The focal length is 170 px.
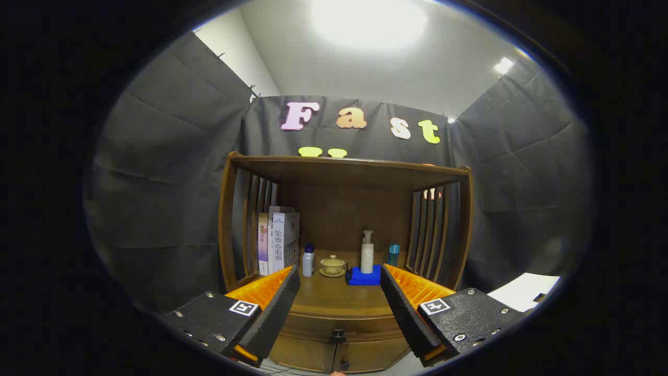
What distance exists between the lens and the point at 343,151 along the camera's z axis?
1.077 m

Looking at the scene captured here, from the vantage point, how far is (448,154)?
1113 mm

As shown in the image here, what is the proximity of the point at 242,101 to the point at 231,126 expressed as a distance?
0.288 metres

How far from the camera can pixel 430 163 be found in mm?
1085

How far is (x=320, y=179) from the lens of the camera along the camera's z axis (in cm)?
52.7

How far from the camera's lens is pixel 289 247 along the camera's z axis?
482 mm

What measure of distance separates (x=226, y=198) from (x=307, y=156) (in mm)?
202

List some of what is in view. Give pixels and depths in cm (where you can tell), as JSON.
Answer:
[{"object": "pump bottle", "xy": [367, 253], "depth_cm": 54.2}, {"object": "small dark knob", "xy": [338, 332]}, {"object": "saucer", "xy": [334, 275], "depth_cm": 50.6}, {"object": "teal cup", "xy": [393, 255], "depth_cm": 52.2}, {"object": "small white bottle", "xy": [309, 261], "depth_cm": 50.1}, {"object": "wooden cabinet", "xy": [345, 177]}]

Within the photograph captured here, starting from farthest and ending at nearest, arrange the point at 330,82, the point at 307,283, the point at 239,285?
the point at 330,82, the point at 307,283, the point at 239,285

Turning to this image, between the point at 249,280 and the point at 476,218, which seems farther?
the point at 476,218

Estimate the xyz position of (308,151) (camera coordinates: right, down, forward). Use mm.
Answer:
(-200, -330, 1081)

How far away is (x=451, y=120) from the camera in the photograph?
1172 mm

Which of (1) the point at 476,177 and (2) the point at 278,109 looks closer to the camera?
(1) the point at 476,177

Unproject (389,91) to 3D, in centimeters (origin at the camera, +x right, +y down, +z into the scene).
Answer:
(69.4, -164.4, 188.9)

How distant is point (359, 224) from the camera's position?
0.641 m

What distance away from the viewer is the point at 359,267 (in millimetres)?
578

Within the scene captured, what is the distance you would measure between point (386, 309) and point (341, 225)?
1.293 feet

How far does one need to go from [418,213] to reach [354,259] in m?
0.321
